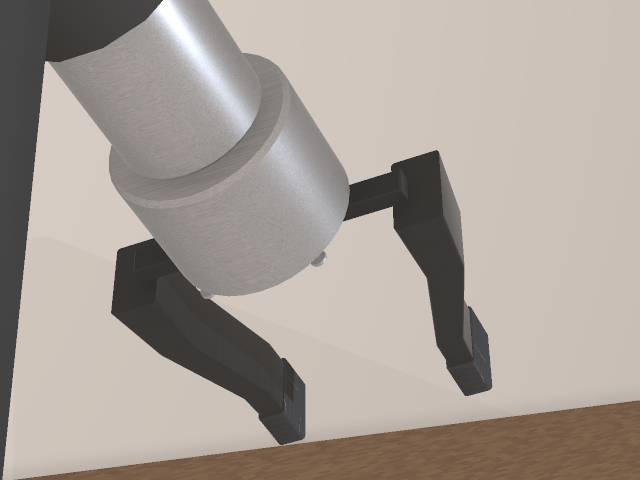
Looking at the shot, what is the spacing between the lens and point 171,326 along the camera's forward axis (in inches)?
20.36

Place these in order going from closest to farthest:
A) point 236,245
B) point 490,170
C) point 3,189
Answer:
point 3,189
point 236,245
point 490,170

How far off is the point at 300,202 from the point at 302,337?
385.0 cm

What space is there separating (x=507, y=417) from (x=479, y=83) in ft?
3.012

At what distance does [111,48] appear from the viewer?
1.386ft

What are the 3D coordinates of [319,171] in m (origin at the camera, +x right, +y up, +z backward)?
(0.000, 0.019, -0.474)

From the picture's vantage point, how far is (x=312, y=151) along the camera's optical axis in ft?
1.545

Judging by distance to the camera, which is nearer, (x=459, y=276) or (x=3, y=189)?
(x=3, y=189)

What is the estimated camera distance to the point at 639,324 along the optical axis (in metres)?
4.909

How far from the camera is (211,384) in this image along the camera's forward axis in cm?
419.1

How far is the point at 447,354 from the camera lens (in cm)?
53.1

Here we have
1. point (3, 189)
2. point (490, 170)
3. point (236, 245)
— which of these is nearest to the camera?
point (3, 189)

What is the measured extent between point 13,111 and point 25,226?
1.9 centimetres

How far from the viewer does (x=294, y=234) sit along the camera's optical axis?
0.471 metres

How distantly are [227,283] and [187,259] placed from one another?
0.013 metres

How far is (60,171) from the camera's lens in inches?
153.33

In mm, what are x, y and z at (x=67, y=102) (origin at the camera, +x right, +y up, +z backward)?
(-565, 308, -3878)

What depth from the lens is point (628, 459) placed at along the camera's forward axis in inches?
170.83

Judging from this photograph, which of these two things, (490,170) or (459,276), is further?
(490,170)

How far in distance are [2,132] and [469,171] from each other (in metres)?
4.276

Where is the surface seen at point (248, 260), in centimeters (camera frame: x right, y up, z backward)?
(-1.9, -0.6, -47.2)

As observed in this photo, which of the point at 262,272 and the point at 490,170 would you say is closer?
the point at 262,272

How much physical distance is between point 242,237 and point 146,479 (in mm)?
3596
